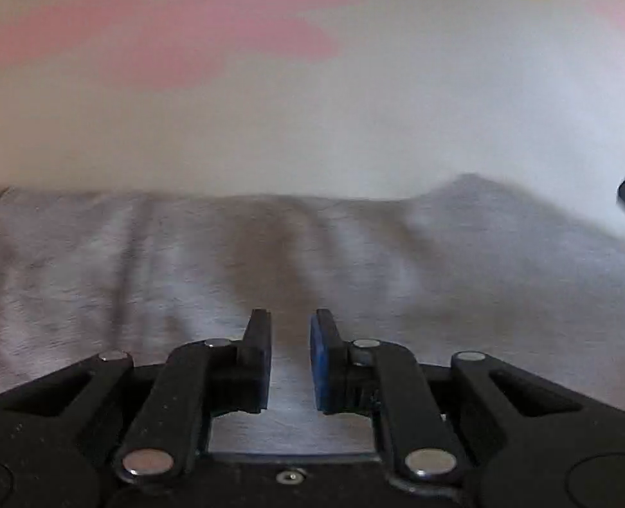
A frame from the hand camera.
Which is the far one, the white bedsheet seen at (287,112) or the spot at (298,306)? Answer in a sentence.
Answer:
Looking at the white bedsheet seen at (287,112) and the spot at (298,306), the one further back is the white bedsheet seen at (287,112).
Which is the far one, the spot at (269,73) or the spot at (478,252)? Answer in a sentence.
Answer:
Looking at the spot at (269,73) and the spot at (478,252), the one further back is the spot at (269,73).
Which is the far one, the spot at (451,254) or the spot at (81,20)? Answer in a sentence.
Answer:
Looking at the spot at (451,254) and the spot at (81,20), the one further back is the spot at (81,20).
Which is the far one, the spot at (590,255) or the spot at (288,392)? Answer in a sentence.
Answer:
Looking at the spot at (590,255) and the spot at (288,392), the one further back is the spot at (590,255).
